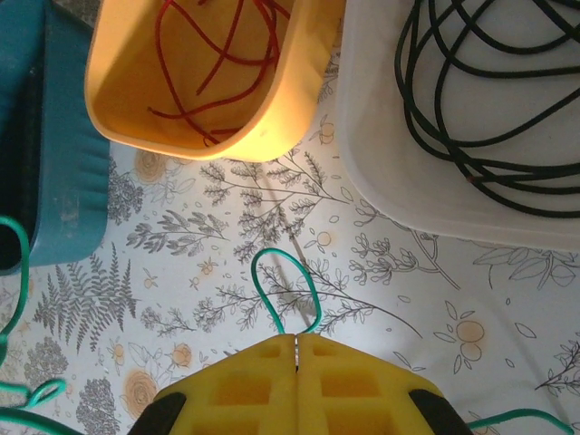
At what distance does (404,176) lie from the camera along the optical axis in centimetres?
19.8

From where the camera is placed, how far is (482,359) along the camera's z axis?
0.576 ft

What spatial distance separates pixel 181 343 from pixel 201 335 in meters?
0.021

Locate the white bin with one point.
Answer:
[390,181]

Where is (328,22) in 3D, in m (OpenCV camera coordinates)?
(0.020, -0.109, 0.197)

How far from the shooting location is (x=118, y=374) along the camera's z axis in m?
0.297

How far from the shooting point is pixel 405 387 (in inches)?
2.52

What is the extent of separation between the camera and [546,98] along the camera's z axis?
168 mm

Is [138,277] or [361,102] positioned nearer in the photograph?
[361,102]

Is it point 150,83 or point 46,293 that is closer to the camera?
point 150,83

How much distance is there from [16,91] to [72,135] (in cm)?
17.4

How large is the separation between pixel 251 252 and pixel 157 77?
0.158 metres

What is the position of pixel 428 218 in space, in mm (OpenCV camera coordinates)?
(52, 1, 134)

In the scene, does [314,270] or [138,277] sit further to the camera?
[138,277]

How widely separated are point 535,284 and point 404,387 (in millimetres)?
142

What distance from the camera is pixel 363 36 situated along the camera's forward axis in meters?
0.158

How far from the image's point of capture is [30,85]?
0.385 metres

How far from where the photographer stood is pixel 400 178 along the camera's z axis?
0.643 feet
